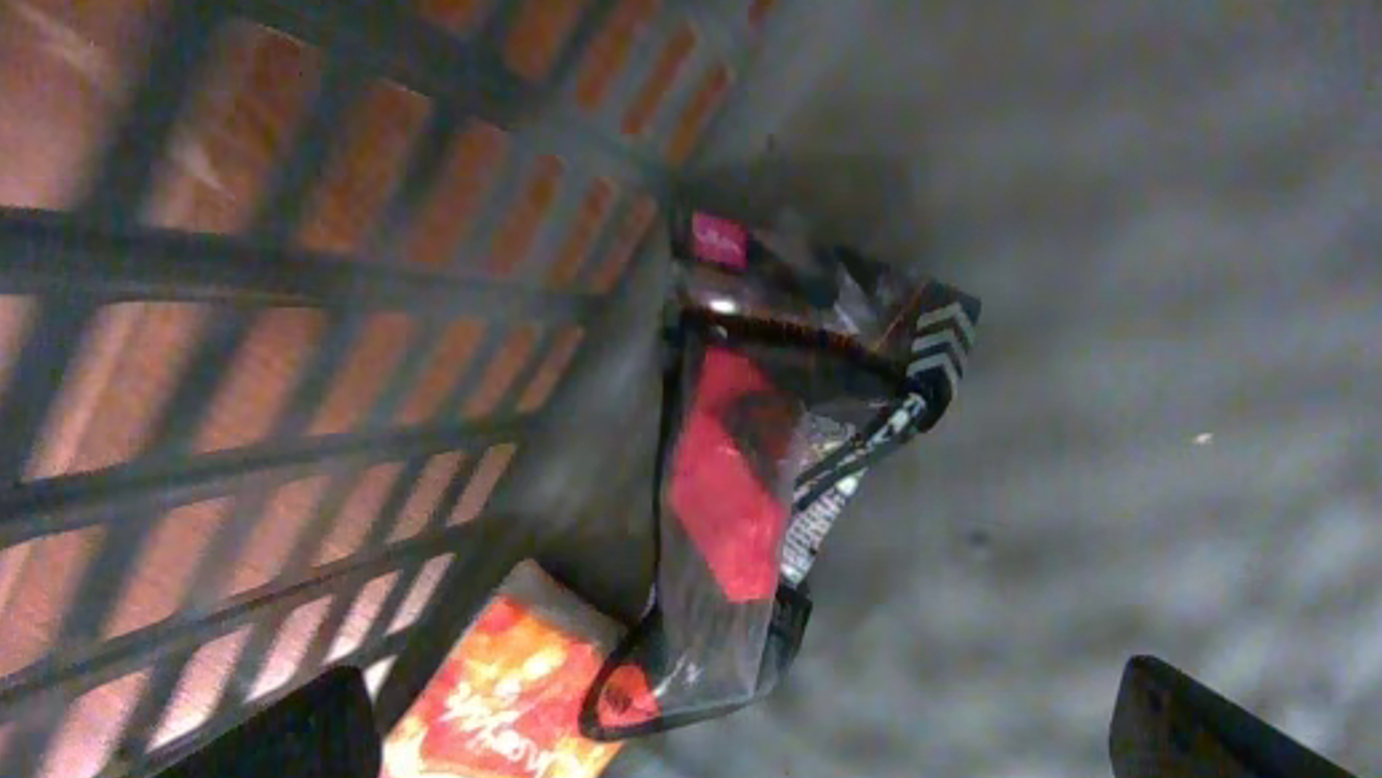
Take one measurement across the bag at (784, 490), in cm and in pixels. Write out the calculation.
Actual size ~ 11.4 cm
Edges: (745, 704), (829, 246)
Apparent size = sqrt((829 - 745)**2 + (704 - 246)**2) = 466 px
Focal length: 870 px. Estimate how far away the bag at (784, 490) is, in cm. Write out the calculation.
Distance from the camera = focal length * actual size / apparent size = 870 * 11.4 / 466 = 21.3 cm
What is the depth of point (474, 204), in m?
0.150
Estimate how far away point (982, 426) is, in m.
0.224
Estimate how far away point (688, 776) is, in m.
0.249
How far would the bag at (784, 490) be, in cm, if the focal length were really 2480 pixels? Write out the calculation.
Distance from the camera = focal length * actual size / apparent size = 2480 * 11.4 / 466 = 60.7 cm
